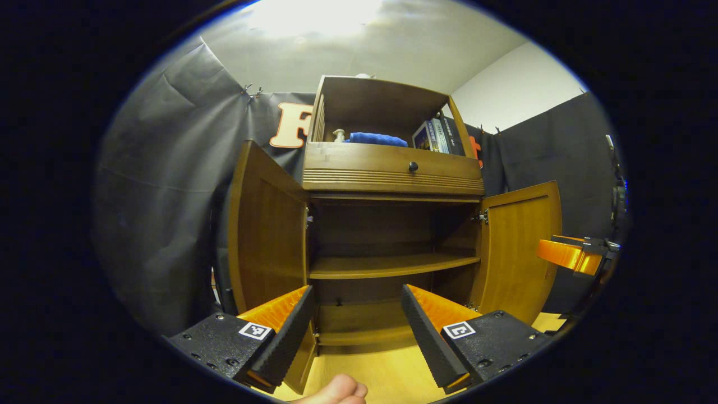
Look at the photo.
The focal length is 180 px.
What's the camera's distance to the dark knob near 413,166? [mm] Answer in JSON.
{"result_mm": 433}

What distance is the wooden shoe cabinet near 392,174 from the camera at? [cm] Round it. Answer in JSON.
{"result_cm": 44}

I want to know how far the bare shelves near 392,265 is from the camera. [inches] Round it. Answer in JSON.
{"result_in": 20}

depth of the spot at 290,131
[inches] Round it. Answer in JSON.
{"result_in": 30}

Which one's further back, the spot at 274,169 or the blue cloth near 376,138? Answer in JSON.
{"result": "blue cloth near 376,138"}

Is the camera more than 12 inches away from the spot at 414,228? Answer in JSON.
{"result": true}

